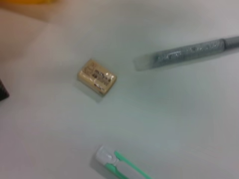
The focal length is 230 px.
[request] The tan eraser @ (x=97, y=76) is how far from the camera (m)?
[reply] 0.213 m.
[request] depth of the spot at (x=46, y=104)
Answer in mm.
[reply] The spot at (x=46, y=104) sits about 210 mm away.
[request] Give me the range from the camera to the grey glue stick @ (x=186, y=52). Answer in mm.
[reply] I'd say 236 mm.
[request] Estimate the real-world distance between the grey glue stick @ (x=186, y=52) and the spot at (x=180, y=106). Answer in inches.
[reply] Estimated: 2.2 in.
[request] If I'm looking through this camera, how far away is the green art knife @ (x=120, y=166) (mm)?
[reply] Its depth is about 191 mm.
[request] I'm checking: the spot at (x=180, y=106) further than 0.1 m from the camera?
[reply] Yes.
